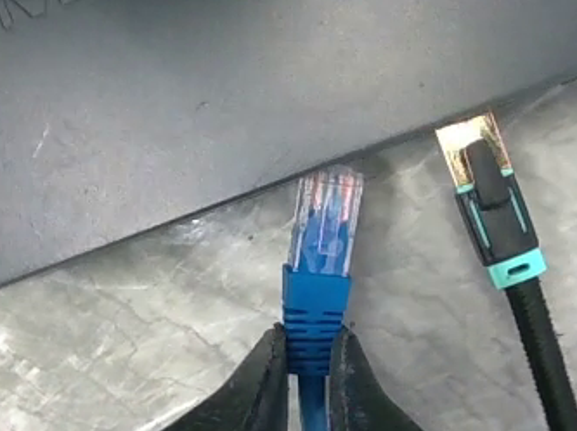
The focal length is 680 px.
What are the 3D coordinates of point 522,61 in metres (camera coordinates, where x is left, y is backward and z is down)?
(-0.042, -0.122, -0.028)

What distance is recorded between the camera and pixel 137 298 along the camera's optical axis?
16.5 centimetres

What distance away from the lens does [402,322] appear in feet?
0.525

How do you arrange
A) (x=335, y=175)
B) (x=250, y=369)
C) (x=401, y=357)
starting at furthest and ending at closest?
1. (x=401, y=357)
2. (x=335, y=175)
3. (x=250, y=369)

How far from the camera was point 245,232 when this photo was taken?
161 mm

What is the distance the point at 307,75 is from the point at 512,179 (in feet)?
0.144

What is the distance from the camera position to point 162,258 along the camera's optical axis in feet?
0.536

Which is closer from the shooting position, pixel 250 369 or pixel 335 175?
pixel 250 369

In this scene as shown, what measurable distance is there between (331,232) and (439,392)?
0.053 m

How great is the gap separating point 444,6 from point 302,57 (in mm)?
27

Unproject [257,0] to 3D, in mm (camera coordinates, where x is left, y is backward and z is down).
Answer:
(5, -128, -39)

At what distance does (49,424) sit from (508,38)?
139 millimetres

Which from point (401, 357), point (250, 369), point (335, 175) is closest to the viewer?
point (250, 369)

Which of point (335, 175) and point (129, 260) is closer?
point (335, 175)

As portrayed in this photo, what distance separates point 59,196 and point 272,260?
50 millimetres

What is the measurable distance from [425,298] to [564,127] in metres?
0.050

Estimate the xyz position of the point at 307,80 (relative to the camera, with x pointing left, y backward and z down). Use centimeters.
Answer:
(-0.4, -12.8, -2.5)

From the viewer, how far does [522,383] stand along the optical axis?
0.159 m

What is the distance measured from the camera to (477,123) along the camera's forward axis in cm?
12.9

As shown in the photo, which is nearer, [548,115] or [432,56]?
[432,56]

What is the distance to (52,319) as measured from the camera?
16.8 cm

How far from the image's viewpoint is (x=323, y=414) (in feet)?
0.310

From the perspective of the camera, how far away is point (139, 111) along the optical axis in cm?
13.2
